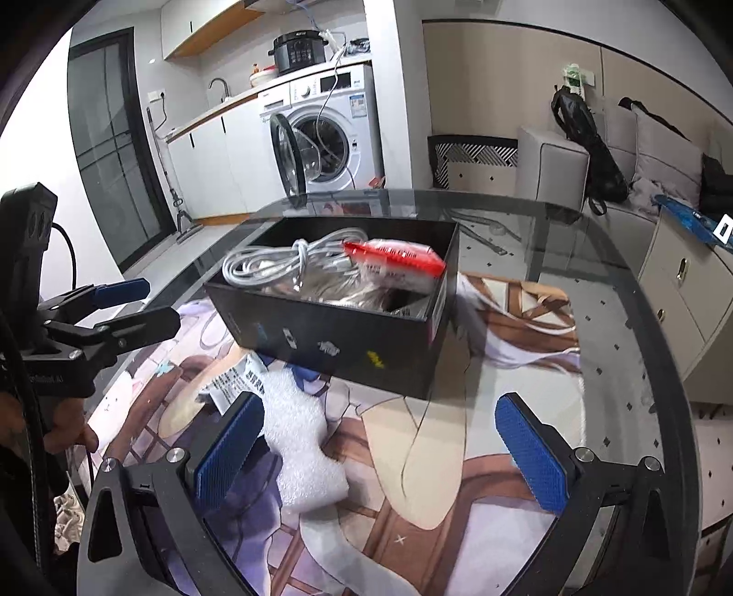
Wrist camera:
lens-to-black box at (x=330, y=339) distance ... 173 mm
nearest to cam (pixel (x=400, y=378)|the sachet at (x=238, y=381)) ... pixel (x=400, y=378)
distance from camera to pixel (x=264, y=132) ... 1145 mm
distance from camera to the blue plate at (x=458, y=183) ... can't see any blue plate
